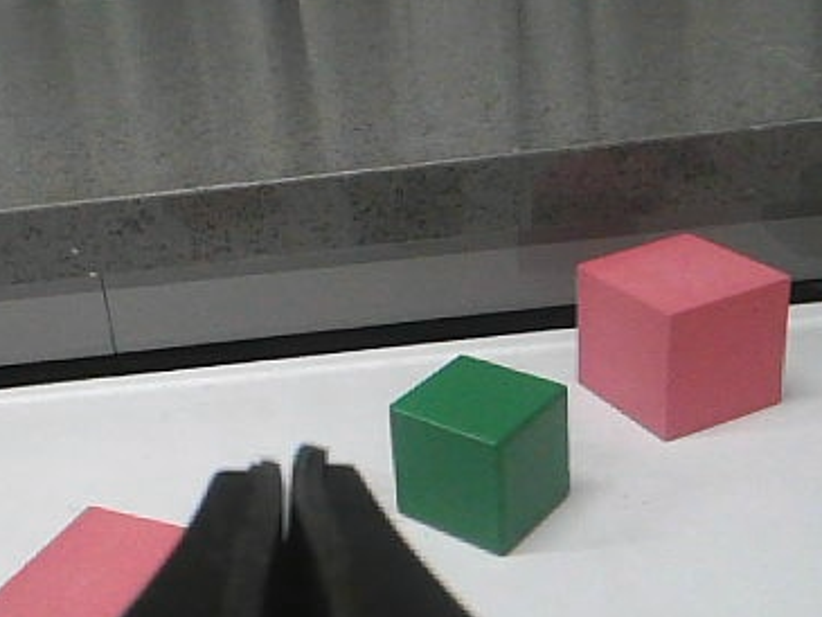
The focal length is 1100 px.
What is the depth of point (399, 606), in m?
0.09
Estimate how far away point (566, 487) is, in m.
0.43
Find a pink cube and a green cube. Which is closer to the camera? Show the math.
Pink cube: pixel (678, 311), depth: about 43.5 cm
Green cube: pixel (478, 433), depth: about 39.1 cm
Comparison: 39.1 < 43.5
Answer: green cube
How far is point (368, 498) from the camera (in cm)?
11.3
